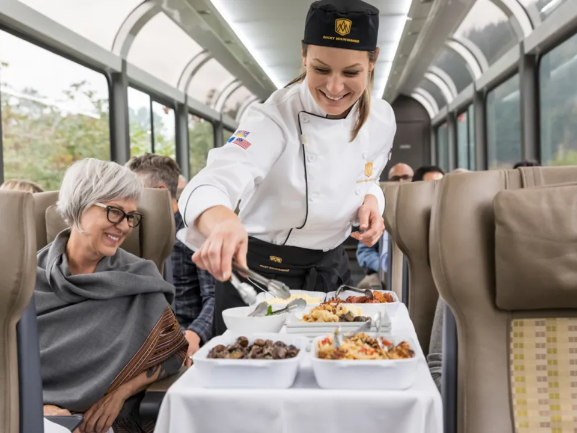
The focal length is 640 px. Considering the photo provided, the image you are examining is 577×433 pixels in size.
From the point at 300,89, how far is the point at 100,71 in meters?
4.49

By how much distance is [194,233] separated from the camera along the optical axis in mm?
1587

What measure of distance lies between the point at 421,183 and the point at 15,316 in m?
1.82

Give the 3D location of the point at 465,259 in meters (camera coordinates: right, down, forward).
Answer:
(0.42, 0.10, 1.52)

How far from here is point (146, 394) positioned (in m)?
2.12

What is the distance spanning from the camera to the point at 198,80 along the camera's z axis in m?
9.70

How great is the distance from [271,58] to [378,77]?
292cm

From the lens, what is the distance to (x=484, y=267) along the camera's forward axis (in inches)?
59.7

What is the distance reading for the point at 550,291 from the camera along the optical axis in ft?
4.68

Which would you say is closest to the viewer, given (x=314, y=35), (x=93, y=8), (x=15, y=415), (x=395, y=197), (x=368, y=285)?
(x=15, y=415)

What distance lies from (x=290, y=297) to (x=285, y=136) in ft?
1.86

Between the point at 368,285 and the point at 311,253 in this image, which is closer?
the point at 311,253

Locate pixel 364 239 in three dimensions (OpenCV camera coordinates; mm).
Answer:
(252, 75, 2139)

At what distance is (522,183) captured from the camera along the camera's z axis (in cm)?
156

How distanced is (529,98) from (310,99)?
490cm

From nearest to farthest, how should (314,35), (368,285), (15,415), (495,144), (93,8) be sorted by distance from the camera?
(15,415) → (314,35) → (368,285) → (93,8) → (495,144)

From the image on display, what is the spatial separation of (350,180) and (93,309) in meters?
1.02

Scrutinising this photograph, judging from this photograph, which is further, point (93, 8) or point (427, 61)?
point (427, 61)

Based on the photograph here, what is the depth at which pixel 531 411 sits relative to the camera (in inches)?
59.4

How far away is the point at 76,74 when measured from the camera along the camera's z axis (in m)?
5.71

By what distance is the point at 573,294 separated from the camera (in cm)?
142

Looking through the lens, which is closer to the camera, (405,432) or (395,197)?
(405,432)

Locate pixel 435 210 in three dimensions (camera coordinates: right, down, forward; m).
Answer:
(0.35, -0.02, 1.54)
